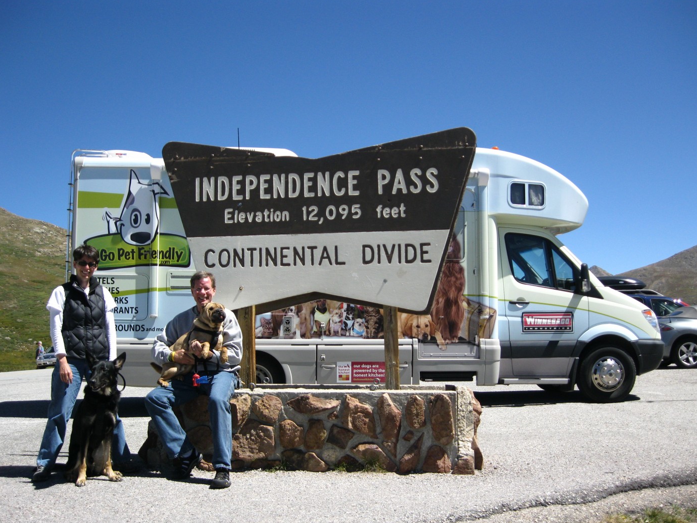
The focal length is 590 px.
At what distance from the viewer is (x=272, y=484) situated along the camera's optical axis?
14.7 feet

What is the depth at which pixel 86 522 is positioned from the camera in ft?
12.2

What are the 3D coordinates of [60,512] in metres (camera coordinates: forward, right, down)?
(3.90, -1.90, 1.65)

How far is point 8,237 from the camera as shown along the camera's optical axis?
52834 mm

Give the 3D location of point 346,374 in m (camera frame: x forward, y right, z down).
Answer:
(7.72, -0.02, 1.49)

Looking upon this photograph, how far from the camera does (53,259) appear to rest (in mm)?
47132

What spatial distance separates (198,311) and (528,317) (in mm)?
5105

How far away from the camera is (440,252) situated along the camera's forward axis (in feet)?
16.9

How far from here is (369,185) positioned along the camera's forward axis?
5271 mm

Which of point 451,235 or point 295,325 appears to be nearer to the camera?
point 451,235

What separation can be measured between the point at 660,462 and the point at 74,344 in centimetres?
501

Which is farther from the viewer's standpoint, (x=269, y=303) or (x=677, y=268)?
(x=677, y=268)

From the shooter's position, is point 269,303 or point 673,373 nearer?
point 269,303

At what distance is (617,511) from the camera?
4.00 meters

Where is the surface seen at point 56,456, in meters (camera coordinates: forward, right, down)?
(4.62, -2.28, 1.52)

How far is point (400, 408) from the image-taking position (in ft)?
15.7

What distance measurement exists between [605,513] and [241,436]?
2826 mm

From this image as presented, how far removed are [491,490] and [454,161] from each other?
2.69m

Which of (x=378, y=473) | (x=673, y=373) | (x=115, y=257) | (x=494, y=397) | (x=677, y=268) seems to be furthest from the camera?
(x=677, y=268)

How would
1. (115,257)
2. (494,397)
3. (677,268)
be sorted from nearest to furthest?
(115,257)
(494,397)
(677,268)

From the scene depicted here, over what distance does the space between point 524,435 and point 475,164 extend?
146 inches

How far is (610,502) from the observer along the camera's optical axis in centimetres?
416

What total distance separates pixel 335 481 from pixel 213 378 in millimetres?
1268
